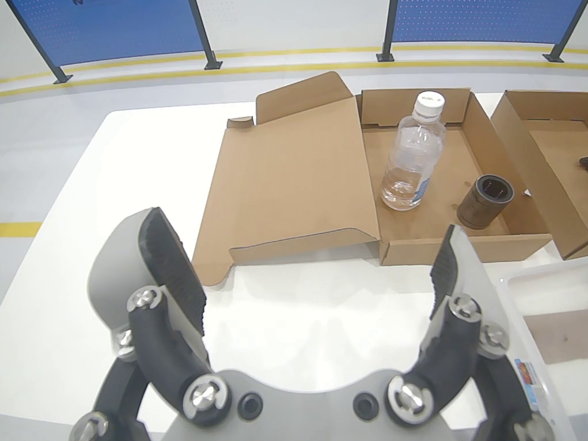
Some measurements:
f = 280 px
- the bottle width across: 5.7 centimeters
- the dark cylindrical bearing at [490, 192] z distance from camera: 38.4 centimeters
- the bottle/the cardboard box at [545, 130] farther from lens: the cardboard box
